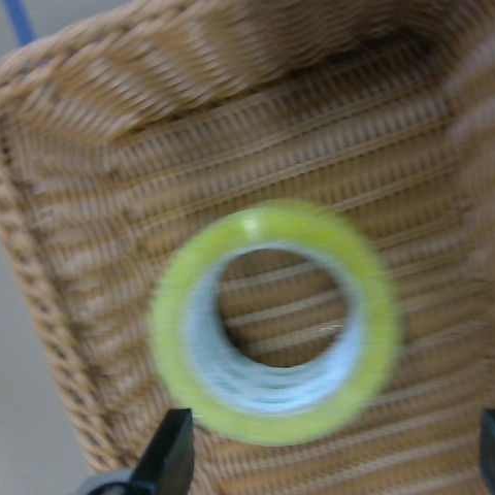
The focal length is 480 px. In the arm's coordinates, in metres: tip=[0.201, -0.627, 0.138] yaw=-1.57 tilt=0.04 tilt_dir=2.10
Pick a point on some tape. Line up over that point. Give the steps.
Tape: pixel (256, 402)
Going straight down, the gripper lands at: (326, 319)
Gap right in the image ≈ -0.038 m
Gap up in the image ≈ -0.031 m
Image right, in the arm's axes = (cos(yaw), sin(yaw)) = (cos(-1.57), sin(-1.57)) = (0.001, -1.000)
Image up, in the arm's axes = (-sin(yaw), cos(yaw)) = (1.000, 0.001)
Move = gap right · image right + gap up · image up = -0.038 · (0.001, -1.000) + (-0.031) · (1.000, 0.001) = (-0.031, 0.038) m
New position = tip + move = (0.201, -0.627) + (-0.031, 0.038) = (0.170, -0.589) m
Distance to move = √((-0.031)² + 0.038²) = 0.049 m
Lined up before the move (within 0.02 m)? 0.049 ≥ 0.02, so no
